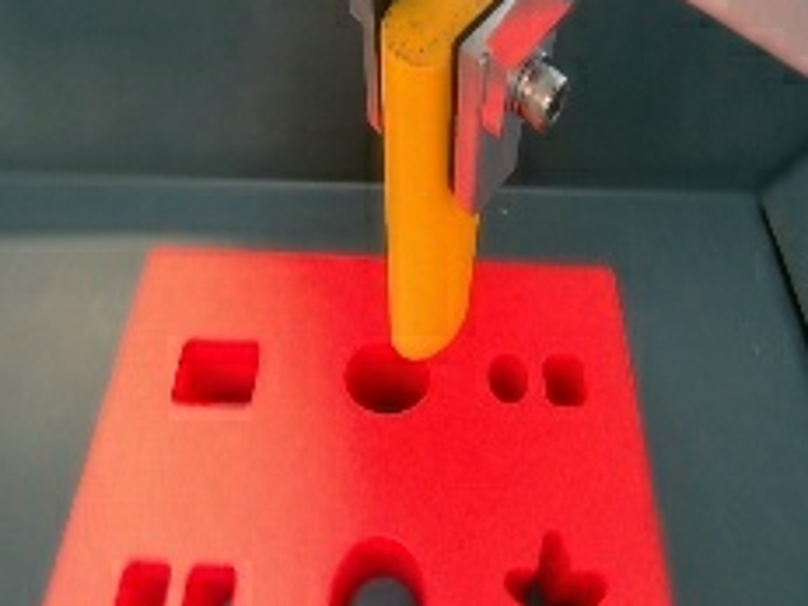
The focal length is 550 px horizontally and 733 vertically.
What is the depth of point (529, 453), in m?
0.223
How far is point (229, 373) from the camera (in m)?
0.260
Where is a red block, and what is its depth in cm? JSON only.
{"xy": [264, 453], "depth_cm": 22.2}
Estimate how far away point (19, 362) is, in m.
0.291
